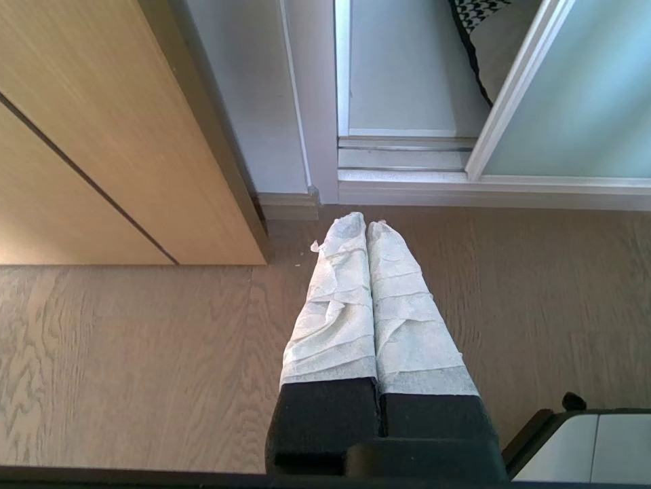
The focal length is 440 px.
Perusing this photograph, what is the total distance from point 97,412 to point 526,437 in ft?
2.091

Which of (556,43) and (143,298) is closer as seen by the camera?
(556,43)

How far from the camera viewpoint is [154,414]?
705 mm

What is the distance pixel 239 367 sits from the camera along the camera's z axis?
728mm

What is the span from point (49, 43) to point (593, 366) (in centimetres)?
82.1

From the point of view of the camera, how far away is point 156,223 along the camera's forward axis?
0.609 metres

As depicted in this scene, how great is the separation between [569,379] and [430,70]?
596mm

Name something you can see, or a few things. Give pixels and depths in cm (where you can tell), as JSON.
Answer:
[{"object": "tan wooden door", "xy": [55, 136], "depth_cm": 42.4}, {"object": "houndstooth cushion", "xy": [477, 8]}]

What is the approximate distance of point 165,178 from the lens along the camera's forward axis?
1.621 ft

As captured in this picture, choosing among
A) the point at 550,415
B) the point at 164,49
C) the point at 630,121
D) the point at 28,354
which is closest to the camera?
the point at 164,49

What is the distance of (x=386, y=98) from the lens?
0.825m

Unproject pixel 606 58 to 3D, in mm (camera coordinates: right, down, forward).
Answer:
(322, -214, 511)

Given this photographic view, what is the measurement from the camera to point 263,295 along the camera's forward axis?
771mm

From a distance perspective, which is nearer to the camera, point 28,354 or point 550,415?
point 550,415

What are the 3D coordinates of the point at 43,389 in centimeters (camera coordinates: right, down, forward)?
(-47.4, 24.3, 72.5)

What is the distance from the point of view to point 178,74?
0.355 metres

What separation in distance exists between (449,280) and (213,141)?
0.490 meters

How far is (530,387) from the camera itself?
70.2 cm
